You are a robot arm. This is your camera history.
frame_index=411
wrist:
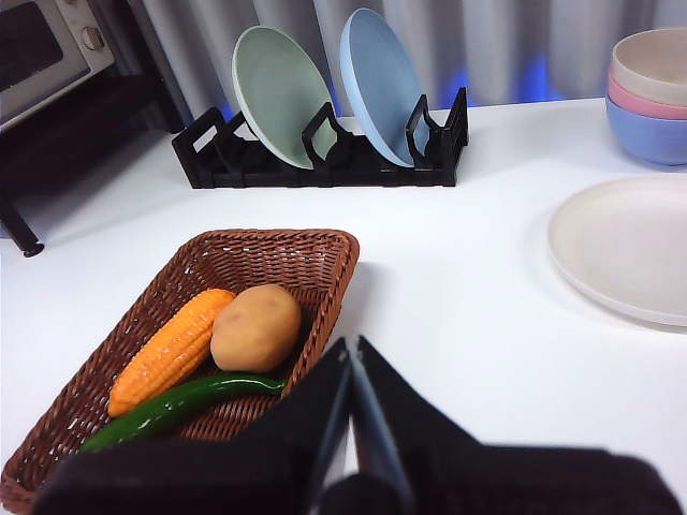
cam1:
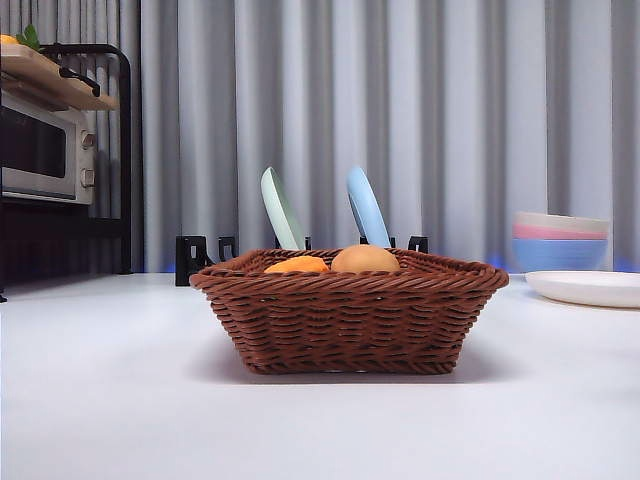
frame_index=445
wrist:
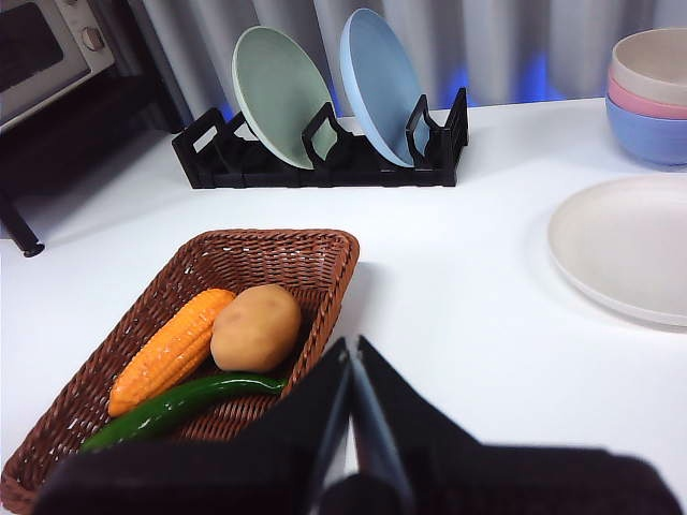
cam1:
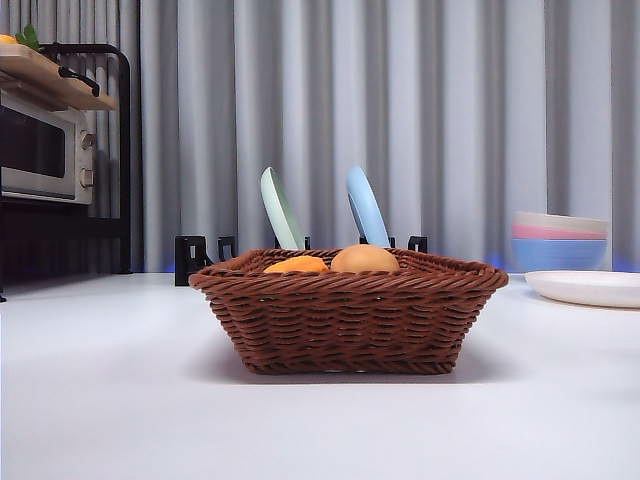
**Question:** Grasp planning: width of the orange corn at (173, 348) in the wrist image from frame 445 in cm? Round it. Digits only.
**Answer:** 4

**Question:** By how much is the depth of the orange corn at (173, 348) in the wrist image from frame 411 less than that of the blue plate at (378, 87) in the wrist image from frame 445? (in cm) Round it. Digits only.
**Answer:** 22

